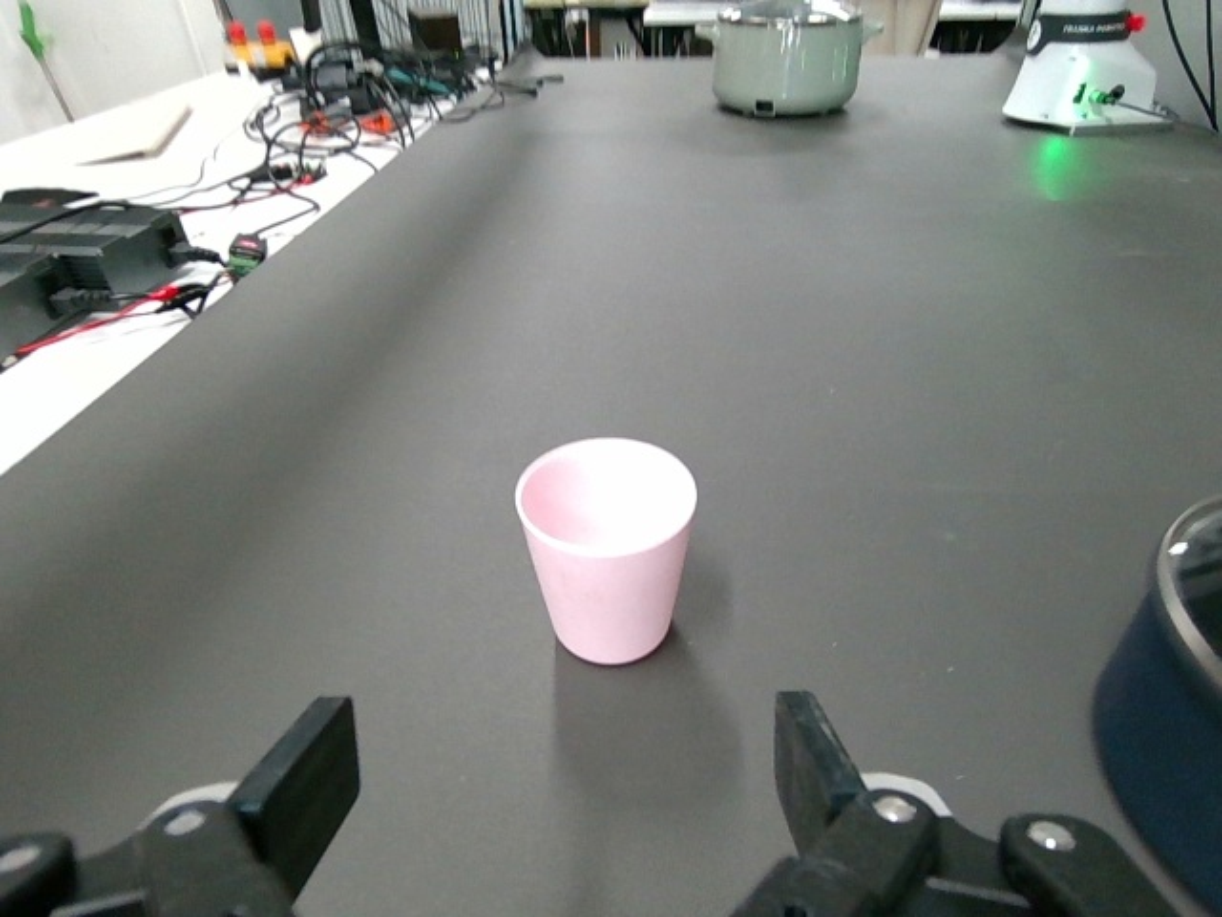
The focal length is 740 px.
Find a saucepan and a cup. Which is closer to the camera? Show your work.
Saucepan: at (787, 56), depth ≈ 115.0 cm
Cup: at (604, 505), depth ≈ 34.5 cm
Compare the depths: 34.5 < 115.0
Answer: cup
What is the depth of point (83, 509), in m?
0.440
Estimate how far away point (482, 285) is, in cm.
69.1
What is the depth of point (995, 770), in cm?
29.1
